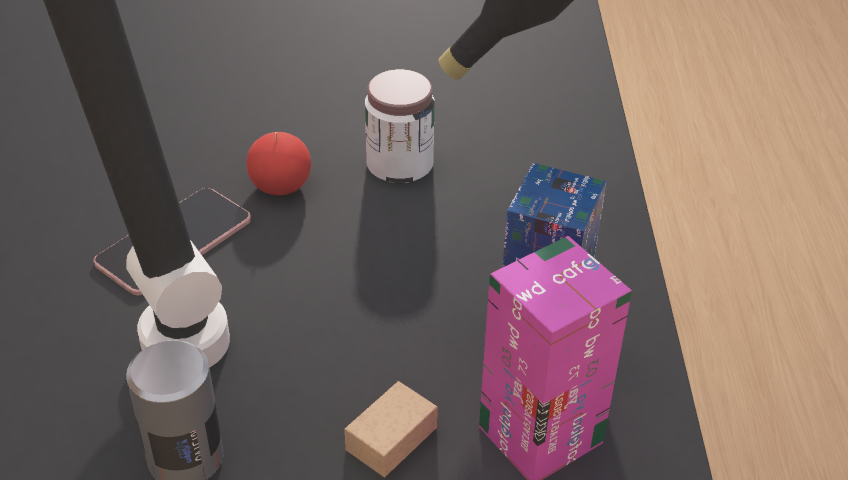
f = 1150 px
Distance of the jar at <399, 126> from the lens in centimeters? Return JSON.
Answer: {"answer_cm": 123.4}
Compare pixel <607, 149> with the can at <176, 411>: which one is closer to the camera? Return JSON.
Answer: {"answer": "can at <176, 411>"}
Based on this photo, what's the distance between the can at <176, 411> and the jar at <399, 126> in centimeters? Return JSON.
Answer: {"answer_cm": 44.5}
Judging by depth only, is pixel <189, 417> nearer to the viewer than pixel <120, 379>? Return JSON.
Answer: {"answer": true}
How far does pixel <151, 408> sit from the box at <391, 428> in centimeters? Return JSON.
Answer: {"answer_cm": 20.9}
